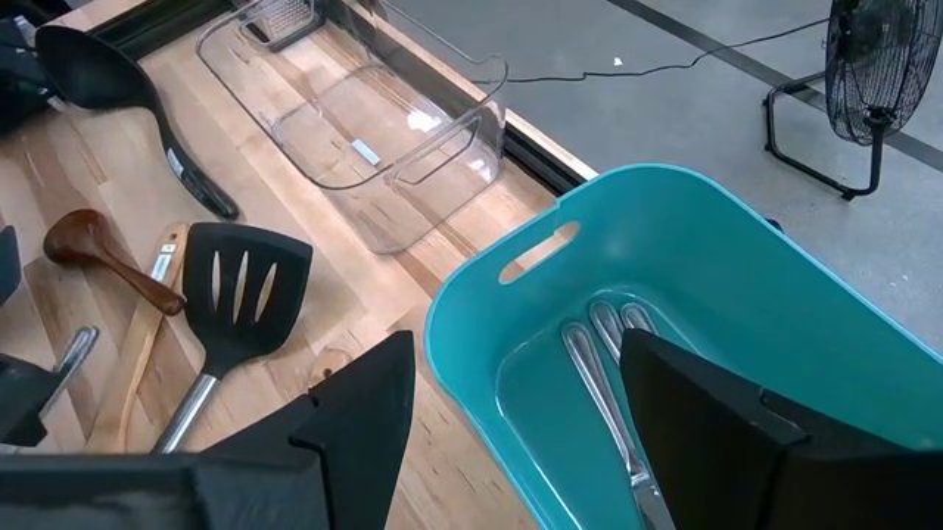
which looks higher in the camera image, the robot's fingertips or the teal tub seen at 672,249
the teal tub seen at 672,249
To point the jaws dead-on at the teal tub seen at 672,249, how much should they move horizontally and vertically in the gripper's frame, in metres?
0.117 right, 0.044 down
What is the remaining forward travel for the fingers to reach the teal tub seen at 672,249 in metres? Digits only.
0.203
